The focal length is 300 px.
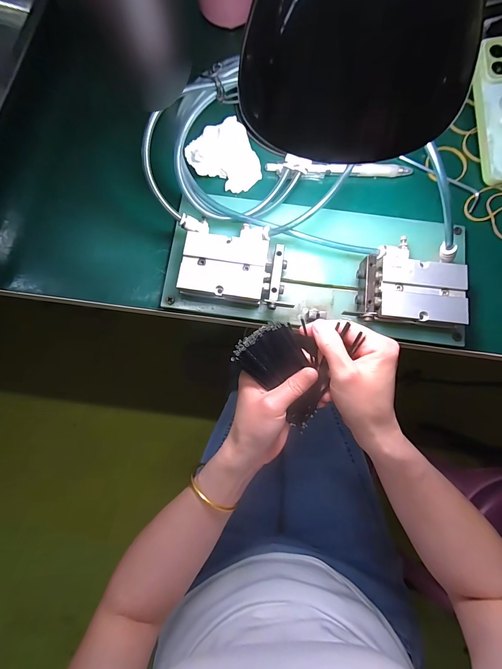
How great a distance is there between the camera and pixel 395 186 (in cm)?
31.1

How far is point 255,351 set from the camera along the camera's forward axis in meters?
0.27

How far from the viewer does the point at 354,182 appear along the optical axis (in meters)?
0.31

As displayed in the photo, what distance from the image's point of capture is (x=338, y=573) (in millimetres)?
397

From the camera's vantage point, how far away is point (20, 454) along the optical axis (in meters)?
1.17

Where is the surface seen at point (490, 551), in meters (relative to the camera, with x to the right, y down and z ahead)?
(0.210, 0.191, 0.264)

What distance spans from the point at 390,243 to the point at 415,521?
0.27m

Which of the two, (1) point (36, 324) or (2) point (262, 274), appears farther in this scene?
(1) point (36, 324)

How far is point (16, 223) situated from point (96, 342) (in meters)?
1.16

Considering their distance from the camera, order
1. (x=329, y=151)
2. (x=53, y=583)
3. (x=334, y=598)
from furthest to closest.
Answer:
(x=53, y=583)
(x=334, y=598)
(x=329, y=151)

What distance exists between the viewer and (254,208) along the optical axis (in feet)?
0.94

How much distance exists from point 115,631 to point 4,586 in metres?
1.18

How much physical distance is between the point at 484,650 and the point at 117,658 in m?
0.30

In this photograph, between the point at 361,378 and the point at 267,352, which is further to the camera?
the point at 267,352

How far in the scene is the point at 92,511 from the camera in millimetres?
1223

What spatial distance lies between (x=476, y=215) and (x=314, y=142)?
0.819 ft

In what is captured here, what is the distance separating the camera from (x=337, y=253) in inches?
11.18

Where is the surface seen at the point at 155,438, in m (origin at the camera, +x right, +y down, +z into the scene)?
(-0.443, 0.484, 1.403)

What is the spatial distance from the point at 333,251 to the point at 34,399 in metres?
1.37

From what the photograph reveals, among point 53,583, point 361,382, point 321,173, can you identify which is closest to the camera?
point 361,382

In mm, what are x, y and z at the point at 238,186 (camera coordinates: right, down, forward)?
(-13, -151, 307)

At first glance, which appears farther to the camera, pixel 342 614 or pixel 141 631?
pixel 342 614

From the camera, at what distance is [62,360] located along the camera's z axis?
129.5 cm
